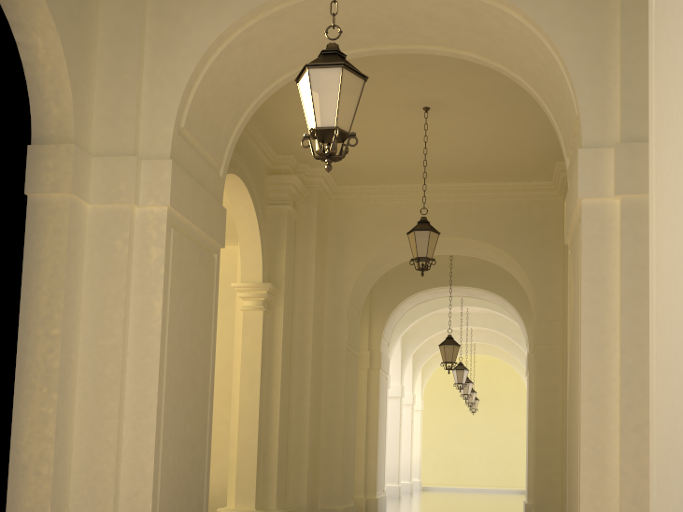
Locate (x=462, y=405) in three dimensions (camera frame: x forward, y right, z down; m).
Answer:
(40.92, 6.14, 7.55)

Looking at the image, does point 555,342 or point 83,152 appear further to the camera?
point 555,342

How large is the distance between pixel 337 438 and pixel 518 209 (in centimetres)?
550

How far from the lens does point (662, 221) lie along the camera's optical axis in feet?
10.8

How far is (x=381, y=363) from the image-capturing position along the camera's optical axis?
19927 millimetres

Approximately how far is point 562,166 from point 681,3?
38.2ft

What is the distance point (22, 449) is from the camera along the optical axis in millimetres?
6806

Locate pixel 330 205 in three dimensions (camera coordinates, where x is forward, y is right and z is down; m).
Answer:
(16.35, -0.21, -0.97)

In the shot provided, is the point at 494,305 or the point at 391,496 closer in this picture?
the point at 494,305

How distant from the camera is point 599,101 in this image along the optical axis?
7.00 meters

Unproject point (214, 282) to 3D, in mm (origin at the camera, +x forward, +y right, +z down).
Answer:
(8668, -1322, 288)

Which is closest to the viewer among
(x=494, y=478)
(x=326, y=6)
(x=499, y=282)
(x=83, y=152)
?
(x=83, y=152)

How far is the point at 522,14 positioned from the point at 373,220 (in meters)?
8.87

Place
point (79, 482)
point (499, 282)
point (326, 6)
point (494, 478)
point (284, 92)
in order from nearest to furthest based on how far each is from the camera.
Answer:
1. point (79, 482)
2. point (326, 6)
3. point (284, 92)
4. point (499, 282)
5. point (494, 478)

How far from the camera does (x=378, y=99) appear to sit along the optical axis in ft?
40.7

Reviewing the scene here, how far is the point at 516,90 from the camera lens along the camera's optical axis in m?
11.9

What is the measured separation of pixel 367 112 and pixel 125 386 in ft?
22.8

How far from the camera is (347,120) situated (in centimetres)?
565

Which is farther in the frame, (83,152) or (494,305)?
(494,305)

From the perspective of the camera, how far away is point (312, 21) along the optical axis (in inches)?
327

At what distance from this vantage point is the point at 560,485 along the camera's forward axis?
14.2 meters

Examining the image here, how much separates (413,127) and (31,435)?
8.27 meters

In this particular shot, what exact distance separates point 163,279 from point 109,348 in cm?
75
